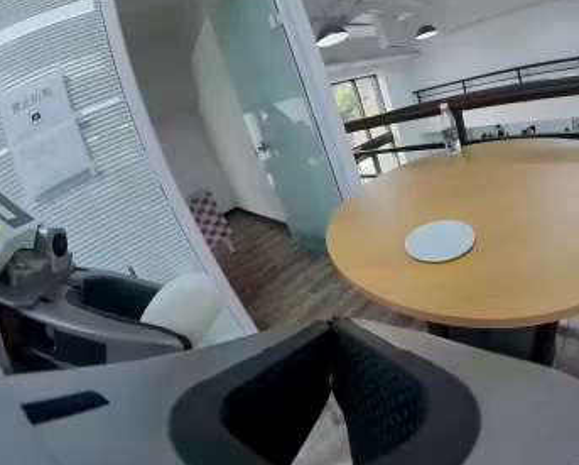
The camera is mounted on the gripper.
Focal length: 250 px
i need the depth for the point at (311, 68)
1.327 m
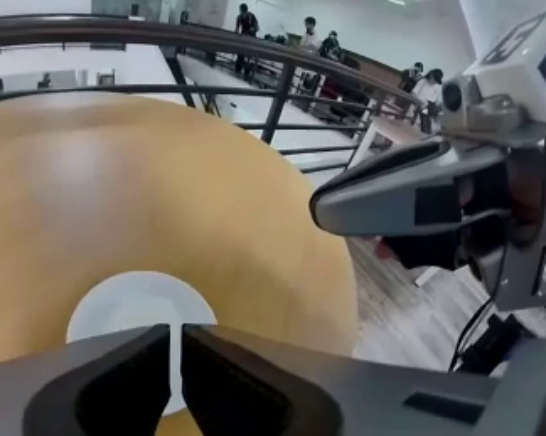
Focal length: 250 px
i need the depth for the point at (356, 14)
5.536 m
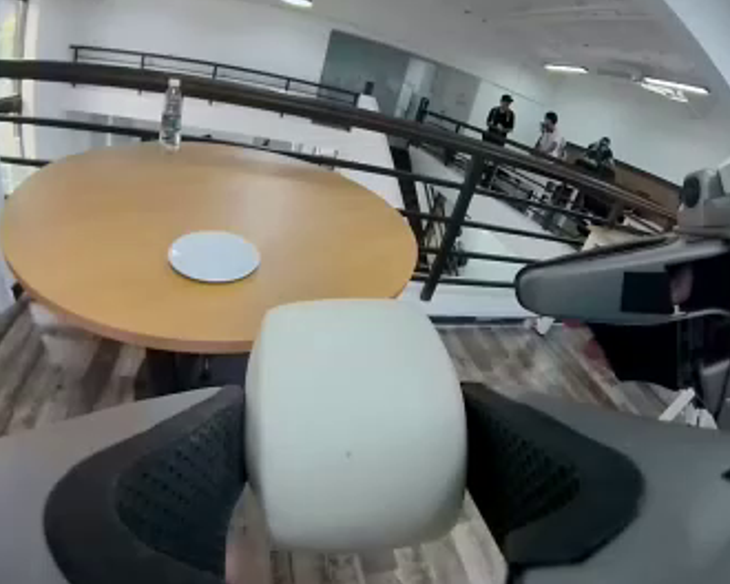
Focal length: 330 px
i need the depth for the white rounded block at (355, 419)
0.074 m
